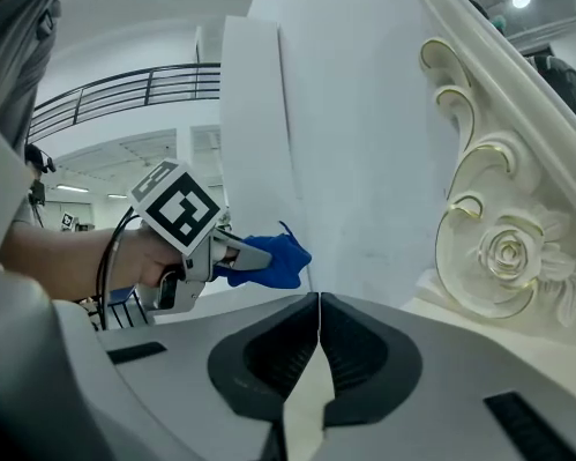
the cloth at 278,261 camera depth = 28.1 centimetres.
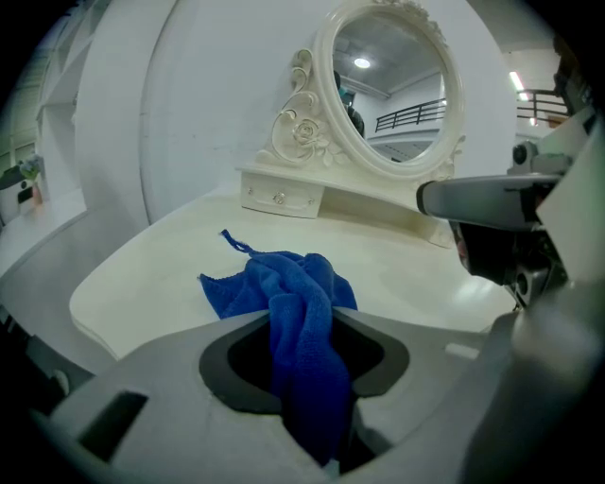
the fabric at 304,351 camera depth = 7.2 centimetres.
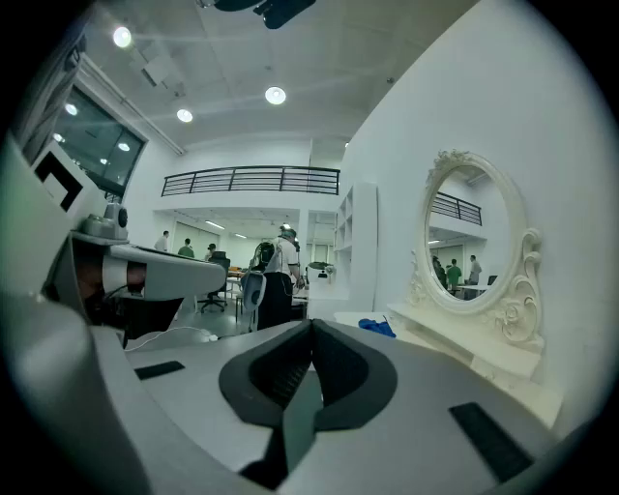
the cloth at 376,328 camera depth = 59.7 centimetres.
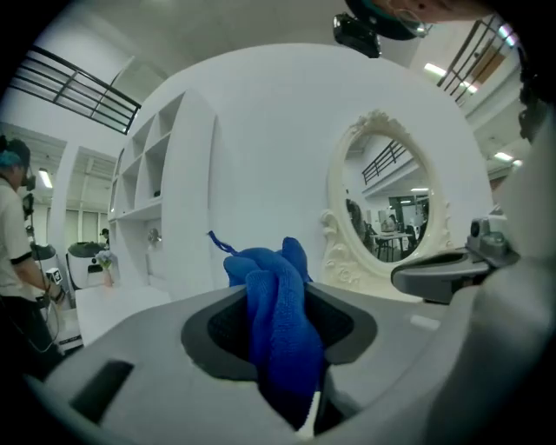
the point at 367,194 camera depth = 49.6 centimetres.
